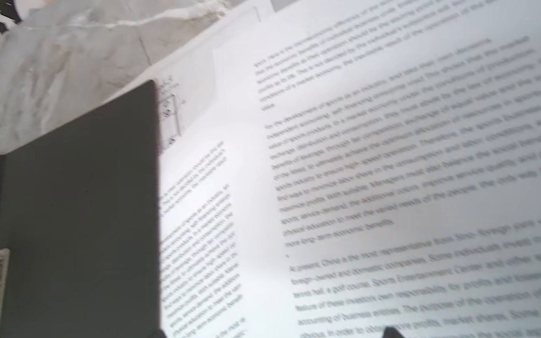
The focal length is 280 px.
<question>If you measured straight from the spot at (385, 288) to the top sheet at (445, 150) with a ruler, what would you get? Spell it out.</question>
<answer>seven centimetres</answer>
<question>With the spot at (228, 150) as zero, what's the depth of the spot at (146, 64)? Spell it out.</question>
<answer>six centimetres</answer>
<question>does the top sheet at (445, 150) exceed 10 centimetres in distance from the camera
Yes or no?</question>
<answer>yes</answer>
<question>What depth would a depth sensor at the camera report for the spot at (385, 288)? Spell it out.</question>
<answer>thirteen centimetres</answer>
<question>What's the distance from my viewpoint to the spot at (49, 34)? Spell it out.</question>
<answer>thirty-five centimetres</answer>
